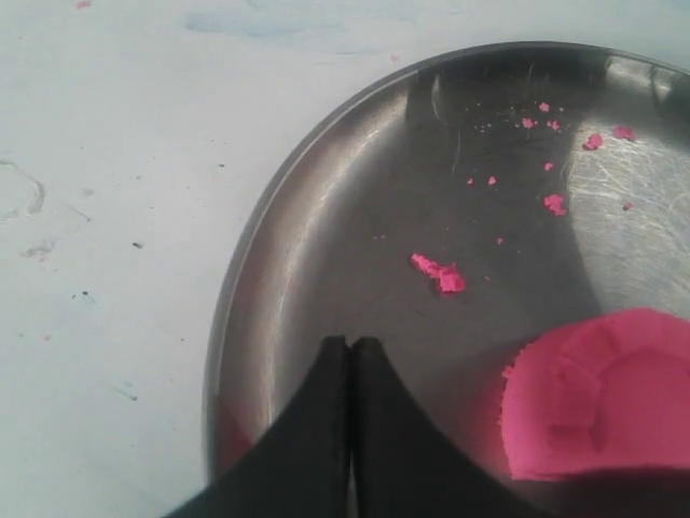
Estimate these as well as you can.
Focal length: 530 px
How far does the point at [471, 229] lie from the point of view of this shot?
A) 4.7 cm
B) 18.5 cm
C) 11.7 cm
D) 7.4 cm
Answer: B
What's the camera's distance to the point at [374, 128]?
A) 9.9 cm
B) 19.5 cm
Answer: B
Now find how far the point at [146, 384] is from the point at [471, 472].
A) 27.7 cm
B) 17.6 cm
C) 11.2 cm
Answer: C
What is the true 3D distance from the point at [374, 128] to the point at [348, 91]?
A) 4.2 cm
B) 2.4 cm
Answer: B
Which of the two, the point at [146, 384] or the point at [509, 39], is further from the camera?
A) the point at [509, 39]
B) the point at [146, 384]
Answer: A
